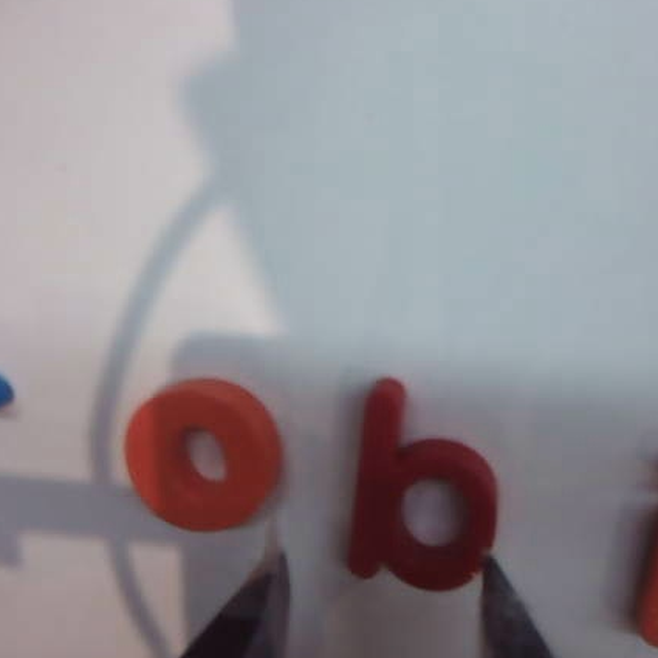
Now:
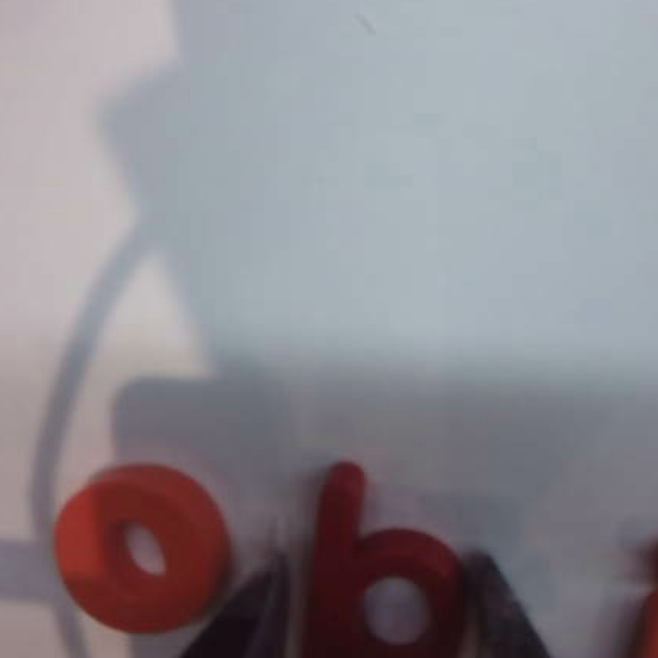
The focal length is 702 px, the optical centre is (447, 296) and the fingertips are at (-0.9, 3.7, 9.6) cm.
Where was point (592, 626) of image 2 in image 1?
[613, 527]
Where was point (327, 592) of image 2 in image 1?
[370, 494]
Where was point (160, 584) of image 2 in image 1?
[220, 487]
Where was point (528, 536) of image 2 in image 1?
[554, 447]
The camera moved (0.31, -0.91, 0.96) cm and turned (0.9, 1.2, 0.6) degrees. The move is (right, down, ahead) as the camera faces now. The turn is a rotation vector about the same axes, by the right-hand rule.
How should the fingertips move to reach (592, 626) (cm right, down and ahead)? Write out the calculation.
In image 1: (613, 527)
Lens distortion: small
Corrected for the turn = (613, 527) rotated by (-0.9, -1.2, -0.6) degrees = (601, 536)
Parallax in y = 536 − 626 = -90 px
Pixels from centre = 536 − 296 = 240 px
Depth = (focal length × move down − pixels from centre × move ahead) / parallax = (702 × (-0.91) − 240 × 0.96) / (-90) = (-638.82 − 230.4) / (-90) = -869.22 / (-90) = 9.7 cm
Right of the camera = (x − centre x) × depth / focal length = (592 − 447) × 9.7 / 702 = 2.0 cm
Down from the camera = (y − centre y) × depth / focal length = (626 − 296) × 9.7 / 702 = 4.6 cm
From the fingertips = (right, down, depth) − fingertips = (2.0, 4.6, 9.7) − (-0.9, 3.7, 9.6) = (2.9, 0.9, 0.1) cm
Between the fingers? maybe
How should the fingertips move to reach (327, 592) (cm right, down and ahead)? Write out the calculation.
In image 1: (370, 494)
Lens distortion: small
Corrected for the turn = (370, 494) rotated by (-0.9, -1.2, -0.6) degrees = (357, 507)
Parallax in y = 507 − 592 = -85 px
Pixels from centre = 507 − 296 = 211 px
Depth = (focal length × move down − pixels from centre × move ahead) / parallax = (702 × (-0.91) − 211 × 0.96) / (-85) = (-638.82 − 202.56) / (-85) = -841.38 / (-85) = 9.9 cm
Right of the camera = (x − centre x) × depth / focal length = (327 − 447) × 9.9 / 702 = -1.7 cm
Down from the camera = (y − centre y) × depth / focal length = (592 − 296) × 9.9 / 702 = 4.2 cm
From the fingertips = (right, down, depth) − fingertips = (-1.7, 4.2, 9.9) − (-0.9, 3.7, 9.6) = (-0.8, 0.5, 0.3) cm
Between the fingers? yes
